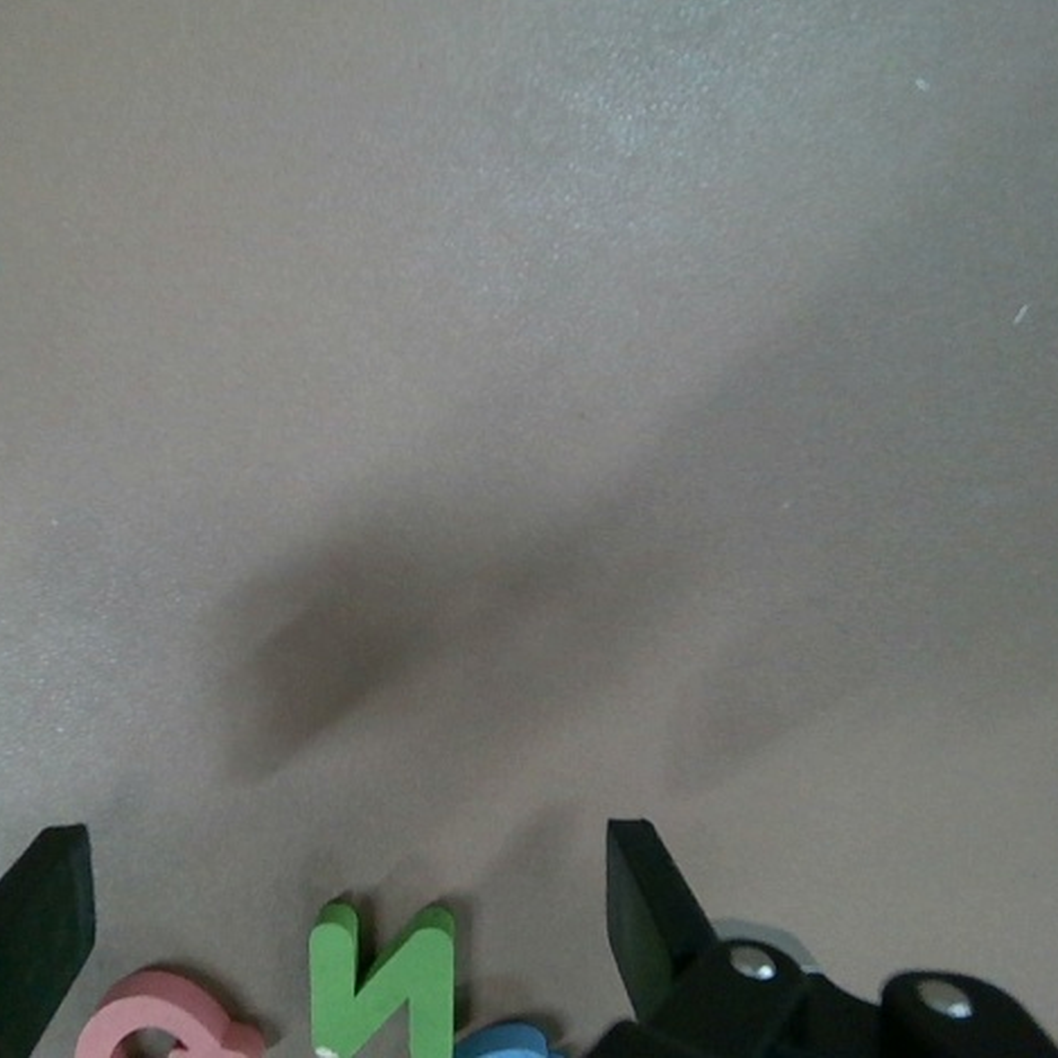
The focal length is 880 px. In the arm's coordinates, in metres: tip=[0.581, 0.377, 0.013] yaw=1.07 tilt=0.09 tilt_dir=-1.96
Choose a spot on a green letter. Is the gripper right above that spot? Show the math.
Green letter: pixel (413, 973)
Where the gripper would land: (361, 796)
Gap right in the picture ≈ 0.010 m
Gap up in the picture ≈ -0.035 m
Picture right, in the arm's axes = (cos(yaw), sin(yaw)) = (cos(1.07), sin(1.07)) = (0.480, 0.877)
Picture up, in the arm's axes = (-sin(yaw), cos(yaw)) = (-0.877, 0.480)
Move = gap right × picture right + gap up × picture up = 0.010 × (0.480, 0.877) + (-0.035) × (-0.877, 0.480) = (0.035, -0.008) m
Goal = tip + move = (0.581, 0.377) + (0.035, -0.008) = (0.616, 0.369) m
Length of the move = √(0.035² + (-0.008)²) = 0.036 m
Lined up (within 0.02 m)? 0.036 ≥ 0.02, so no
